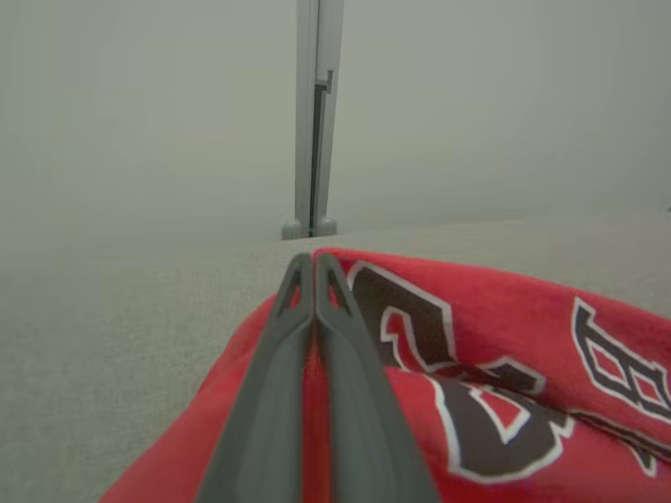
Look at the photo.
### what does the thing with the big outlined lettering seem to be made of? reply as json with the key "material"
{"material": "fabric"}

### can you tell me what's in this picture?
a grey gripper is over a piece of red fabric with black and white lettering, lying on a plain greyish surface with a pale wall and a metal post behind it.

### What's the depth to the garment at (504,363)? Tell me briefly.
About 0.116 m.

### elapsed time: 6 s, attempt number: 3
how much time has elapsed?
6 seconds have elapsed.

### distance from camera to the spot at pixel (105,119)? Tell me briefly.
Looks like 0.469 m.

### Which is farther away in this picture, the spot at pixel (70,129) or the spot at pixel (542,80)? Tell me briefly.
The spot at pixel (542,80), by depth.

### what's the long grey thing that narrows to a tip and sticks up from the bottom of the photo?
it looks like the robot's own gripper, with its fingers close together.

